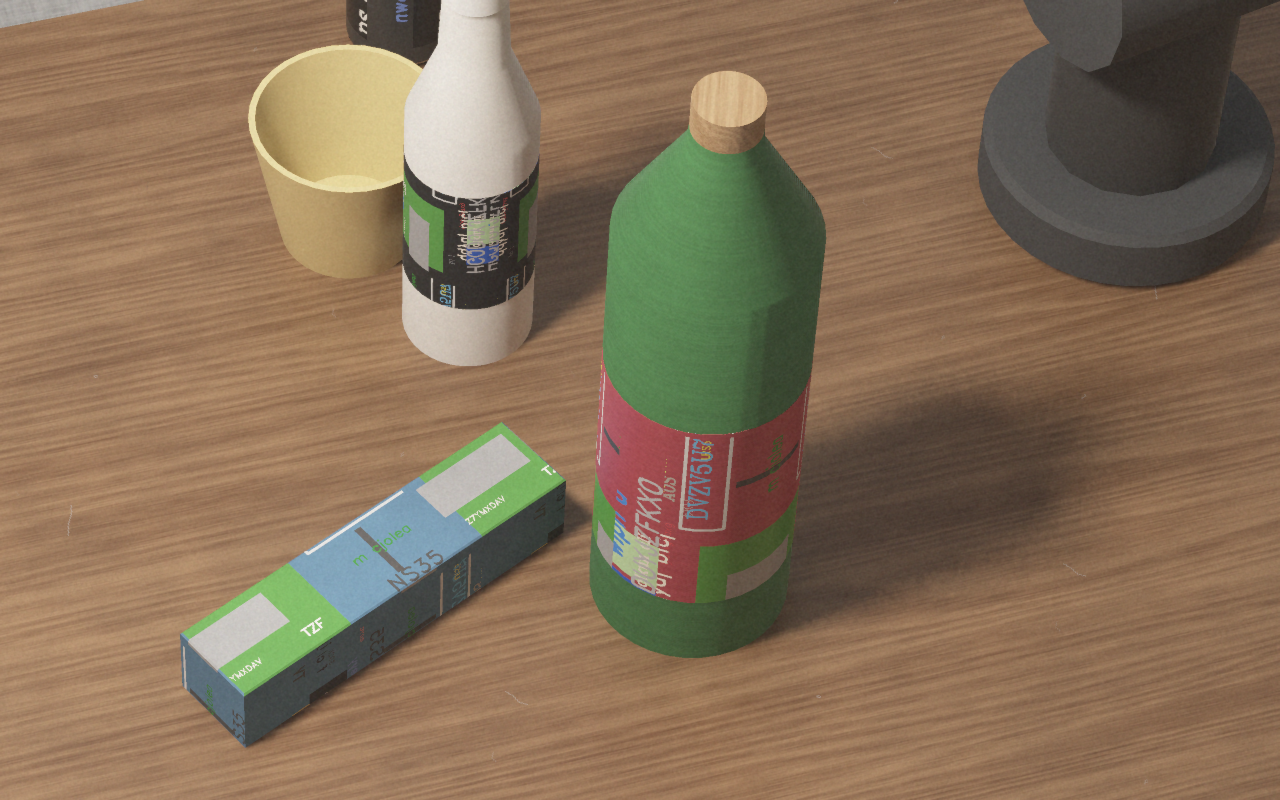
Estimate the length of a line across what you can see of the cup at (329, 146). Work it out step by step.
Physical size ≈ 10.4 cm
Edges: (316, 271), (340, 45)
Apparent size = √((340 - 316)² + (271 - 45)²) = 227 px
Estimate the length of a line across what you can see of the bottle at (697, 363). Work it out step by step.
Physical size ≈ 8.7 cm
Edges: (602, 353), (810, 375)
Apparent size = √((810 - 602)² + (375 - 353)²) = 209 px
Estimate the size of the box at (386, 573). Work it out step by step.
Physical size ≈ 18.7 cm
Edges: (197, 700), (549, 466)
Apparent size = √((549 - 197)² + (700 - 466)²) = 423 px
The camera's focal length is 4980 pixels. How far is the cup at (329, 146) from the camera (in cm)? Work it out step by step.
Depth = focal length · physical size / apparent size = 4980 · 10.4 / 227 = 228.2 cm
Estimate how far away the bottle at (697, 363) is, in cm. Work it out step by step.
Depth = focal length · physical size / apparent size = 4980 · 8.7 / 209 = 207.3 cm
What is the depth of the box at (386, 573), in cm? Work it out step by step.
Depth = focal length · physical size / apparent size = 4980 · 18.7 / 423 = 220.2 cm
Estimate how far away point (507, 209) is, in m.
2.195
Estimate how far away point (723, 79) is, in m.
1.966
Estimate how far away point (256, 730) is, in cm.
212.8
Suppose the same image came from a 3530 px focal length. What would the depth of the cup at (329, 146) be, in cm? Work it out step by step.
Depth = focal length · physical size / apparent size = 3530 · 10.4 / 227 = 161.7 cm
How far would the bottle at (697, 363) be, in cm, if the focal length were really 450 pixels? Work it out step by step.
Depth = focal length · physical size / apparent size = 450 · 8.7 / 209 = 18.7 cm
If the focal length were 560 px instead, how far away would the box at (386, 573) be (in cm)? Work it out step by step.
Depth = focal length · physical size / apparent size = 560 · 18.7 / 423 = 24.8 cm
